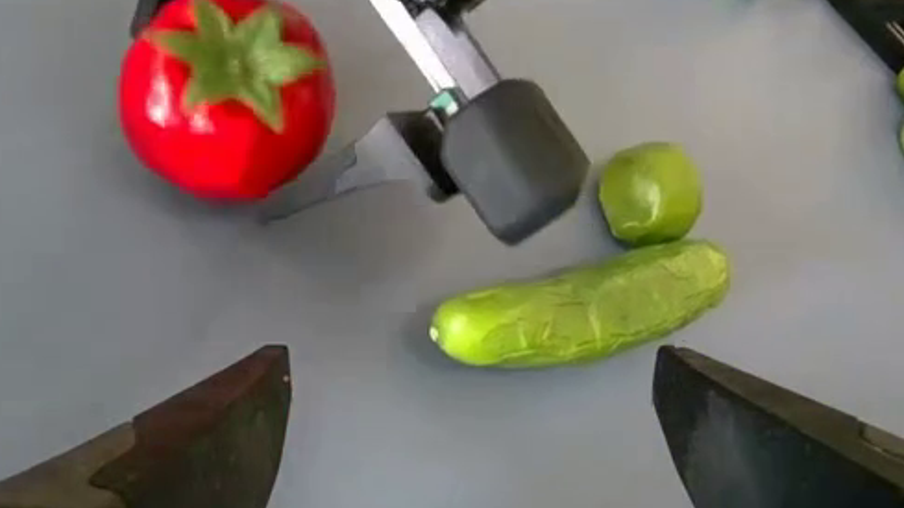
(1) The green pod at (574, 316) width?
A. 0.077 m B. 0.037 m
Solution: B
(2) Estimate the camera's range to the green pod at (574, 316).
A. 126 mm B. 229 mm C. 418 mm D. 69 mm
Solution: B
